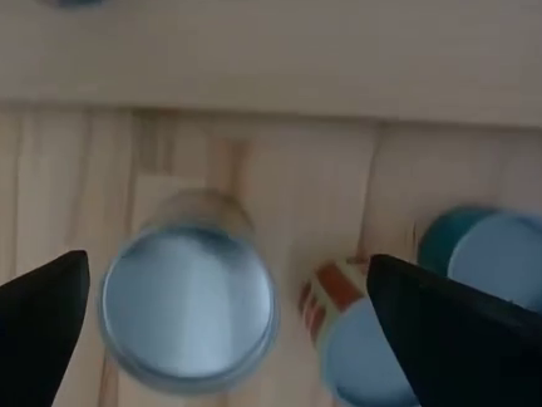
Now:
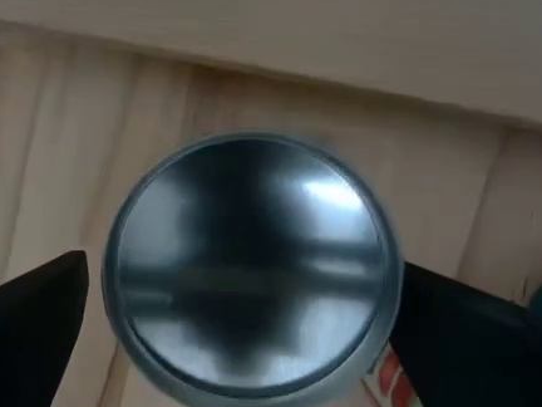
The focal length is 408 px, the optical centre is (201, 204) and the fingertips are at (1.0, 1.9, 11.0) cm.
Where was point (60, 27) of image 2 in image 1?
[25, 100]
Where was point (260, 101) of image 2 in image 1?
[189, 125]
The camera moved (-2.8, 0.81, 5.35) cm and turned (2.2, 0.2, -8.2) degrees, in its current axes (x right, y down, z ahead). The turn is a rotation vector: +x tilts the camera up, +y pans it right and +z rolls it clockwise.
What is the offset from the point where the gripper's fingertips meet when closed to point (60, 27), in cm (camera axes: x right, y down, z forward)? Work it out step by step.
Same point in image 1: (25, 100)
Lens distortion: small
Corrected for the turn = (25, 100) rotated by (-2.2, -0.2, 8.2) degrees = (40, 93)
Shift in y = 93 − 27 = 66 px
Pixels from centre = 93 − 204 = -111 px
Depth = (focal length × move down − pixels from centre × move ahead) ÷ shift = (408 × 0.81 − (-111) × 5.35) ÷ 66 = (330.48 − (-593.85)) ÷ 66 = 924.33 ÷ 66 = 14.0 cm
Right of the camera = (x − centre x) × depth ÷ focal length = (60 − 201) × 14.0 ÷ 408 = -4.8 cm
Down from the camera = (y − centre y) × depth ÷ focal length = (27 − 204) × 14.0 ÷ 408 = -6.1 cm
Offset = (right, down, depth) − fingertips = (-4.8, -6.1, 14.0) − (1.0, 1.9, 11.0) = (-5.8, -8.0, 3.0) cm
Would the fingertips close on that exact spot? no
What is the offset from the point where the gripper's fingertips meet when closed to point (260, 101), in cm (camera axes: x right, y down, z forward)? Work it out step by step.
Same point in image 1: (189, 125)
Lens distortion: small
Corrected for the turn = (189, 125) rotated by (-2.2, -0.2, 8.2) degrees = (198, 140)
Shift in x = 198 − 260 = -62 px
Pixels from centre = 198 − 201 = -3 px
Depth = (focal length × move right − pixels from centre × move ahead) ÷ shift = (408 × (-2.8) − (-3) × 5.35) ÷ (-62) = (-1142.4 − (-16.05)) ÷ (-62) = -1126.35 ÷ (-62) = 18.2 cm
Right of the camera = (x − centre x) × depth ÷ focal length = (260 − 201) × 18.2 ÷ 408 = 2.6 cm
Down from the camera = (y − centre y) × depth ÷ focal length = (101 − 204) × 18.2 ÷ 408 = -4.6 cm
Offset = (right, down, depth) − fingertips = (2.6, -4.6, 18.2) − (1.0, 1.9, 11.0) = (1.6, -6.5, 7.2) cm
Would the fingertips close on that exact spot? no
